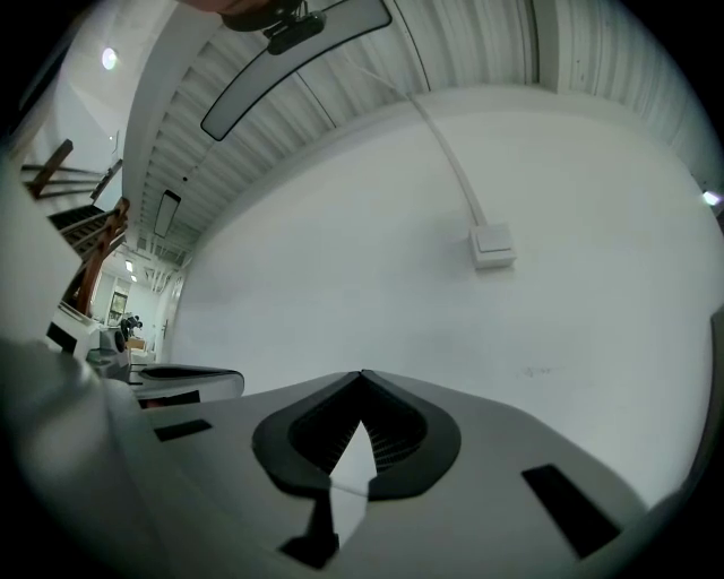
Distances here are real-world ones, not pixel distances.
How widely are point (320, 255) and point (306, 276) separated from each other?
0.089m

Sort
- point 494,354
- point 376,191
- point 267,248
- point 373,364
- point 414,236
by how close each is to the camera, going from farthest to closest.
point 267,248
point 376,191
point 414,236
point 373,364
point 494,354

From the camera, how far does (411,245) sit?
0.428 m

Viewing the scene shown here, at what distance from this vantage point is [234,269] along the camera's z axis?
0.882 m

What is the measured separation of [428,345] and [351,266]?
29.5 cm

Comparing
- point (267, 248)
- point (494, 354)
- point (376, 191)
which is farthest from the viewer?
point (267, 248)

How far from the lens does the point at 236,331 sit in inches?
26.68

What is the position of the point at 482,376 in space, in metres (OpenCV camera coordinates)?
(0.237, 0.173, 0.274)

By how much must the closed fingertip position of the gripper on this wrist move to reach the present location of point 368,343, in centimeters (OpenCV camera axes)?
(2.1, 7.9, 29.2)

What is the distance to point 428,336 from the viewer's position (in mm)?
345

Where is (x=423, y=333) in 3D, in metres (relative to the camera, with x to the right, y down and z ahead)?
(0.133, 0.097, 0.352)

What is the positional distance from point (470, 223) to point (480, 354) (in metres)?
0.312

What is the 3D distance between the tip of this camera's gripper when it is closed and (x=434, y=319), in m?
0.294

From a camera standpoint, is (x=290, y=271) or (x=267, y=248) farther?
(x=267, y=248)

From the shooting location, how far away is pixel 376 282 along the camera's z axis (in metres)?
0.440

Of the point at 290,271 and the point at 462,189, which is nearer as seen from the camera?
the point at 462,189

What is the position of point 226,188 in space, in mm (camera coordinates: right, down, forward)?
(-1509, -1117, 1438)

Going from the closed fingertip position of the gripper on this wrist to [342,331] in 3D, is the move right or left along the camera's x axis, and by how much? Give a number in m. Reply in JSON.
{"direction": "left", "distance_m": 0.046}

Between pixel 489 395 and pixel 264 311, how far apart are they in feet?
2.433

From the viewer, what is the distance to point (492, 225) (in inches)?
12.19

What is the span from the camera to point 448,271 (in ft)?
1.204

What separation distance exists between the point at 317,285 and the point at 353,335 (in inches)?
8.08

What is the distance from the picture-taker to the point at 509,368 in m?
0.254

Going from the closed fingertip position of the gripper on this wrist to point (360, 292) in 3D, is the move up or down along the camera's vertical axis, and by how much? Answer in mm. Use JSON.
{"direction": "up", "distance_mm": 43}

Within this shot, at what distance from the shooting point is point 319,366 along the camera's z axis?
1.423 feet

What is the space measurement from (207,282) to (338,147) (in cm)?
139.3
